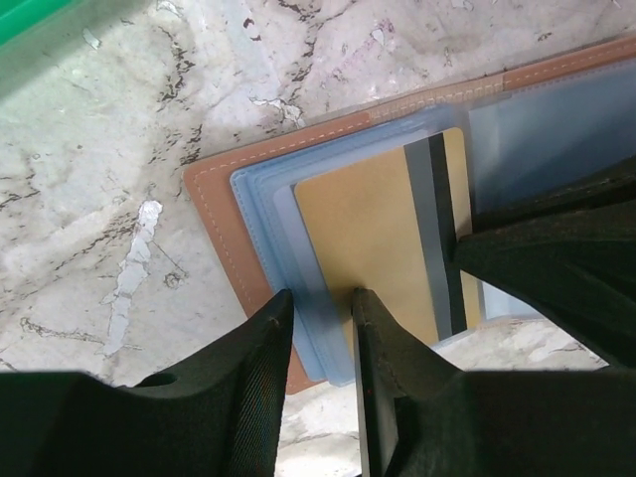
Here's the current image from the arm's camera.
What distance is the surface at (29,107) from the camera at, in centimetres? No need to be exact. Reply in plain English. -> It's about 12 cm away.
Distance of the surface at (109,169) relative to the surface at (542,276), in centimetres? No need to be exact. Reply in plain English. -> Approximately 13 cm.
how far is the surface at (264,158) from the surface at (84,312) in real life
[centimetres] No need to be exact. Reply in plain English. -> Around 8 cm, point to point.
